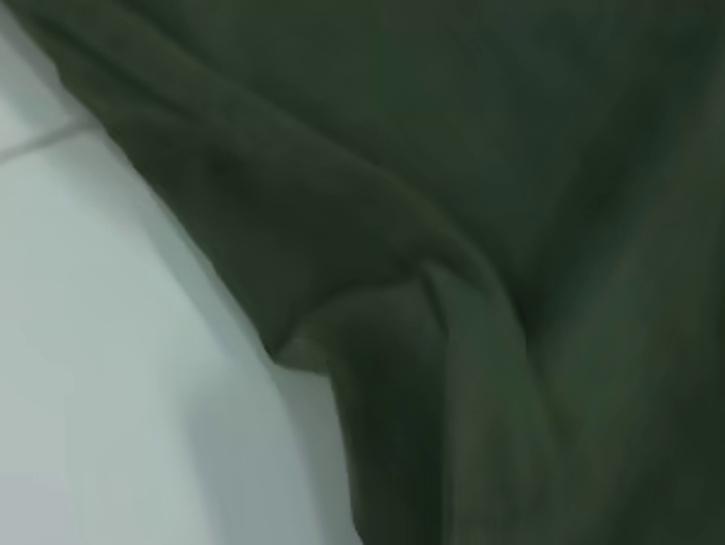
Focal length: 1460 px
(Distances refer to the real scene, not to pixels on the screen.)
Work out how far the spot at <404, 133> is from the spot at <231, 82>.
41 millimetres.
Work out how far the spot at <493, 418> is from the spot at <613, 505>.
26 millimetres.
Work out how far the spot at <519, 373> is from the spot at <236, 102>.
91 millimetres.
